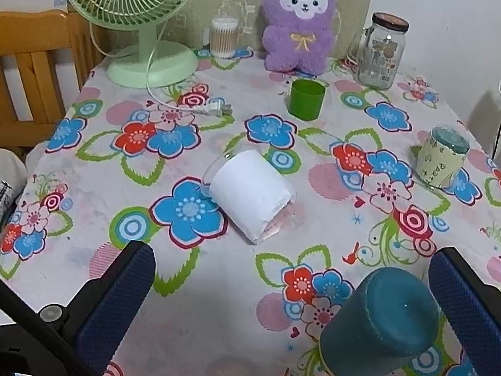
[request] If the dark teal cup at pixel x=386, y=324 is towed to the left on screen, is it being pulled toward the purple plush?
[reply] Yes.
[request] If the frame were rotated by two half-turns, where would the pale yellow printed cup at pixel x=446, y=147 sit relative to the purple plush, left or right?
[reply] Right.
[request] Suppose a lens blur is added that grows stronger with distance from the camera. Which of the pale yellow printed cup at pixel x=446, y=147 or the dark teal cup at pixel x=386, y=324 would be more blurred?
[reply] The pale yellow printed cup.
[request] Rebuilding this photo as paper cutout layers, should the dark teal cup at pixel x=386, y=324 be placed behind the purple plush?
[reply] No.
[request] If the small green cup at pixel x=306, y=94 and the dark teal cup at pixel x=386, y=324 exchange spots in this image, where does the dark teal cup at pixel x=386, y=324 sit relative to the small green cup at pixel x=306, y=94, right or left?
[reply] Left.
[request] To move the pale yellow printed cup at pixel x=446, y=147 toward the middle of the image, do I slide it left or right?
[reply] Left.
